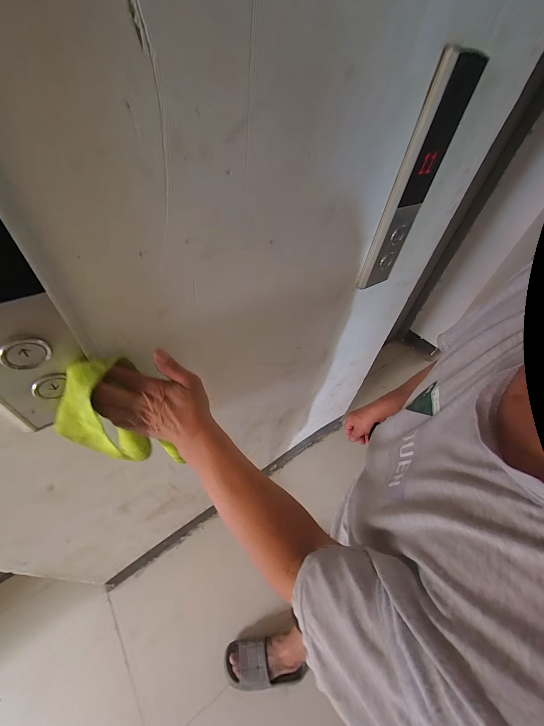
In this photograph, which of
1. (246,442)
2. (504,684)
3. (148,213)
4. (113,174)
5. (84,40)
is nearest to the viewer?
(504,684)

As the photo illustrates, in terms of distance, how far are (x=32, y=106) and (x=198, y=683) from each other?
4.699ft

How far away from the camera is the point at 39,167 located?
220mm

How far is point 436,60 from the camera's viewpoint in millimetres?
398

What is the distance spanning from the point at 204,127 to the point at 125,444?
0.423m

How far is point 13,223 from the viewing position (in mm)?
217

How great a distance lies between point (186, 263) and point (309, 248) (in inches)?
9.31

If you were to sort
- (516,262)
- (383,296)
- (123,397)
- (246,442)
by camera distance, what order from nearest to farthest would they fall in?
(123,397), (383,296), (246,442), (516,262)

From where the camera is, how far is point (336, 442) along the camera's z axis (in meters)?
1.480

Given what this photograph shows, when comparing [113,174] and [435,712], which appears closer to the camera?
[435,712]

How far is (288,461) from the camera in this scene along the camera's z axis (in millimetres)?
1376

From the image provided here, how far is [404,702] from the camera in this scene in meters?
0.157

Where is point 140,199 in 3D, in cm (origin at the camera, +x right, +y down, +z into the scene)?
(-13.8, -17.1, 28.2)

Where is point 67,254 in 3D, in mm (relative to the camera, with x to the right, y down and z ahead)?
(-203, -107, 266)

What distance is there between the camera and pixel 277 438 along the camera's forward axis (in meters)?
1.069

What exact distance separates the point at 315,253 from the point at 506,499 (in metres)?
0.453

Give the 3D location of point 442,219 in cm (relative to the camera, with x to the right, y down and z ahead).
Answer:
(45.3, -38.1, 71.5)

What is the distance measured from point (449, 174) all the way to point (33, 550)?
47.26 inches

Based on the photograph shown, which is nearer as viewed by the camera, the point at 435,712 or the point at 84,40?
the point at 435,712

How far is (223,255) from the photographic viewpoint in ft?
1.220

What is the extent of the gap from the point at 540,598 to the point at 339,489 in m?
1.306

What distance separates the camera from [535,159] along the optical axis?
1238 millimetres

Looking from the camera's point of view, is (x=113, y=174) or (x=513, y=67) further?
(x=513, y=67)
